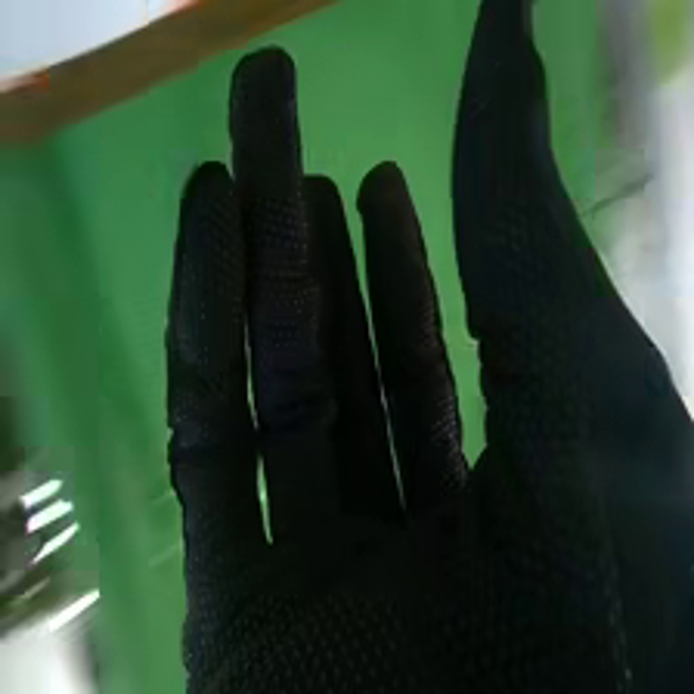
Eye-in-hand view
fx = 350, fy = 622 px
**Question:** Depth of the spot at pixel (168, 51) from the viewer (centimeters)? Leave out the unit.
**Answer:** 32

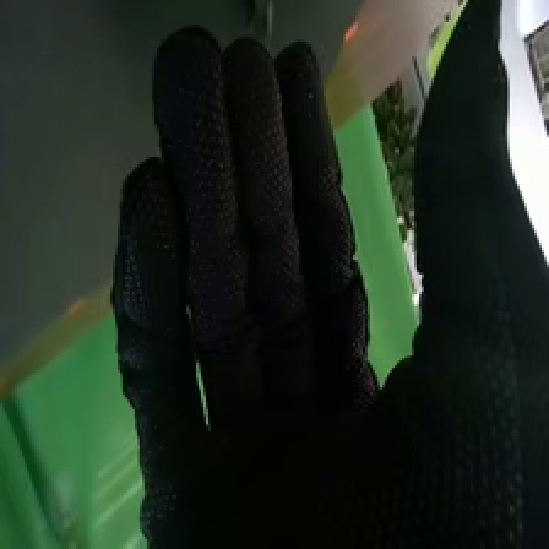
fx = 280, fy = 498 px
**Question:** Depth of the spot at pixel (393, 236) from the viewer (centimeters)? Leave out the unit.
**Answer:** 140

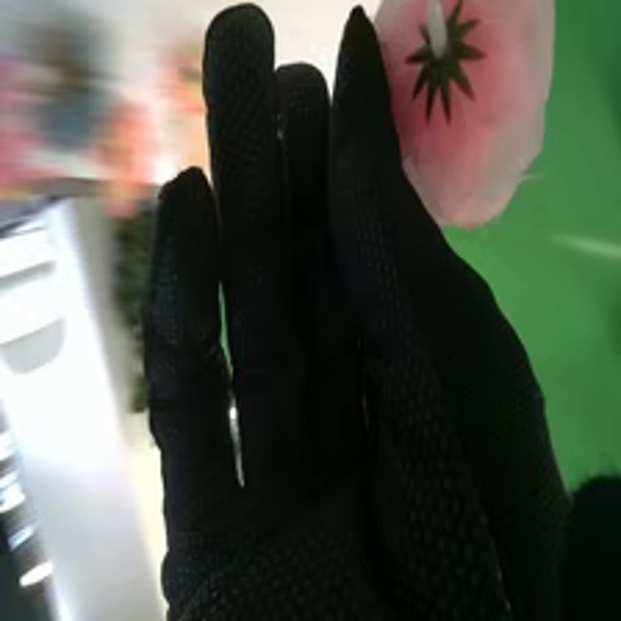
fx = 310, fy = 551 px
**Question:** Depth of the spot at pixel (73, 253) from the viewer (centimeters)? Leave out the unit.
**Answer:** 255

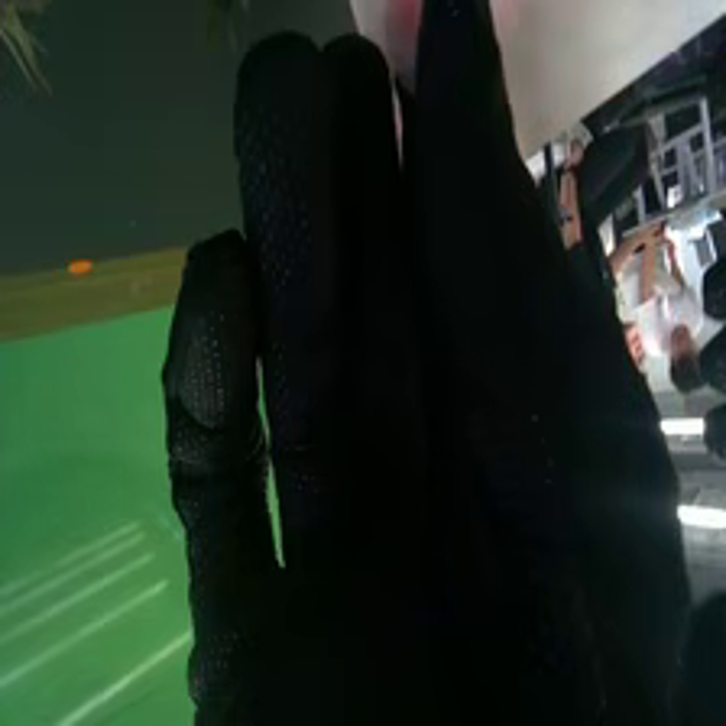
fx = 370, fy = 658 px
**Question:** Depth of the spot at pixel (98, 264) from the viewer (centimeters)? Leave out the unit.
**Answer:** 25

